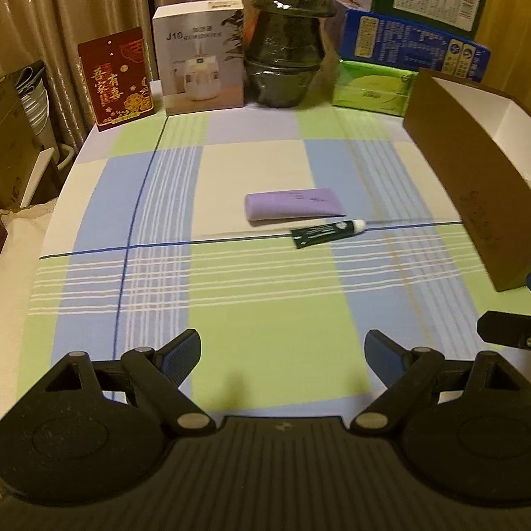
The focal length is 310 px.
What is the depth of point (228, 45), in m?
0.366
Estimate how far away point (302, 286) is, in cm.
28.9
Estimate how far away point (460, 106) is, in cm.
31.3
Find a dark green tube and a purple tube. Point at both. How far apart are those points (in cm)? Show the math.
Dark green tube: at (326, 233), depth ≈ 32.0 cm
Purple tube: at (294, 205), depth ≈ 31.9 cm
Difference in the image plane ≈ 4.5 cm
Depth difference = 32.0 − 31.9 = 0.1 cm
Distance = √(difference in the image plane² + depth difference²) = √(4.5² + 0.1²) = 4.5 cm
